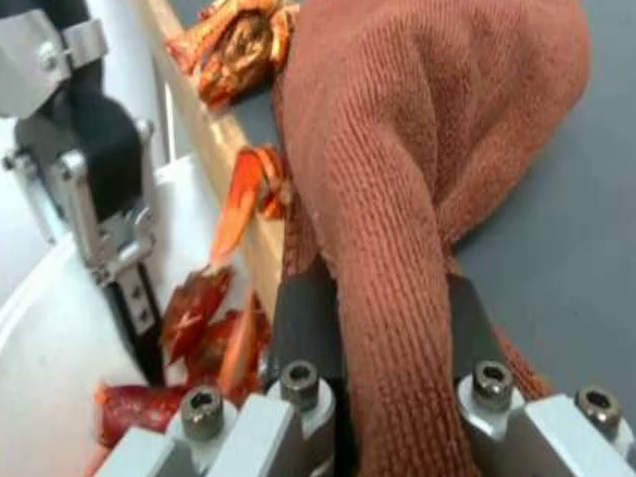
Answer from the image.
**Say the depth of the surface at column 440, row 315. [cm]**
Approximately 9.1 centimetres.

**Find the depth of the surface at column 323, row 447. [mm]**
Approximately 86 millimetres.

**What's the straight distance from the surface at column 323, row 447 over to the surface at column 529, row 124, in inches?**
Approximately 4.1 inches.

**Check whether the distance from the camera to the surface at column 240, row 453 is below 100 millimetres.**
Yes.

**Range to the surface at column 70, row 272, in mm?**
Approximately 240 millimetres.

